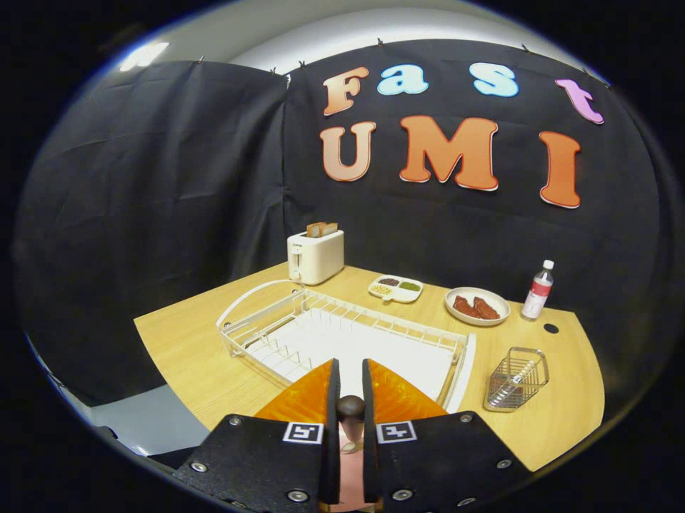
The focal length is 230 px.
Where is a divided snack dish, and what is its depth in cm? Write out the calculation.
Location: (395, 288)
Edges: (368, 284), (420, 293)
Size in the image = sqrt((420 - 368)^2 + (293 - 284)^2) = 53 px
Actual size ≈ 16.5 cm
Depth = focal length * actual size / size in the image = 230 * 16.5 / 53 = 71.6 cm
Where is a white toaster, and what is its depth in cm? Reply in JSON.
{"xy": [315, 256], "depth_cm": 70.5}
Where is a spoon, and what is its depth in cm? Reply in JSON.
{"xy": [351, 411], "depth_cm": 8.8}
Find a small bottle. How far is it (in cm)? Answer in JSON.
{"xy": [538, 290], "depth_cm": 48.1}
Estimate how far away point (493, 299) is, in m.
0.617
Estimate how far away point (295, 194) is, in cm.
115.9
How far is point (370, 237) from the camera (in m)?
0.974
